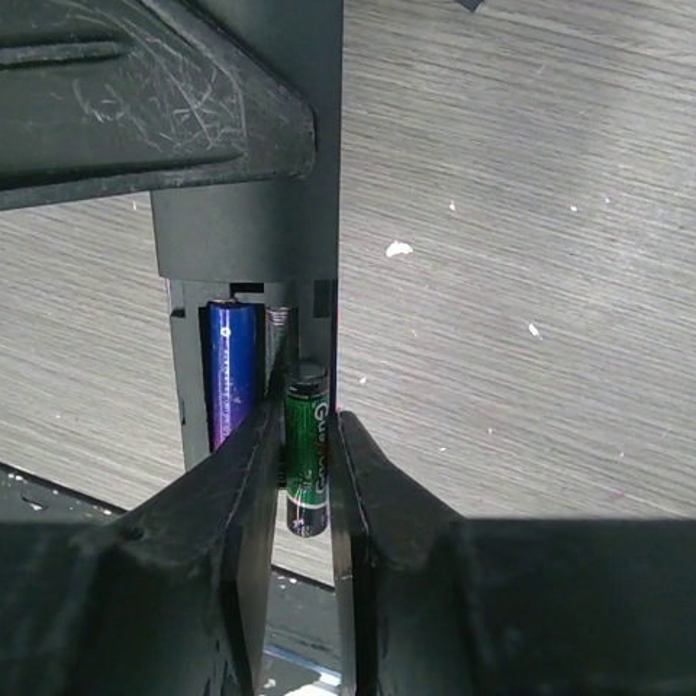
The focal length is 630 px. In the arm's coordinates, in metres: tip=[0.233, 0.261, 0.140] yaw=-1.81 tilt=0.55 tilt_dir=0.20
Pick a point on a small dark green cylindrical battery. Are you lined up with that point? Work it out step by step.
Small dark green cylindrical battery: at (308, 406)
Where the gripper would land: (300, 421)
Gap right in the image ≈ 0.004 m
Gap up in the image ≈ 0.007 m
Image right, in the arm's axes = (cos(yaw), sin(yaw)) = (cos(-1.81), sin(-1.81)) = (-0.237, -0.972)
Image up, in the arm's axes = (-sin(yaw), cos(yaw)) = (0.972, -0.237)
Move = gap right × image right + gap up × image up = 0.004 × (-0.237, -0.972) + 0.007 × (0.972, -0.237) = (0.006, -0.006) m
Target = tip + move = (0.233, 0.261) + (0.006, -0.006) = (0.239, 0.255) m
Distance to move = √(0.006² + (-0.006)²) = 0.008 m
Lined up (within 0.02 m)? 0.008 < 0.02, so yes
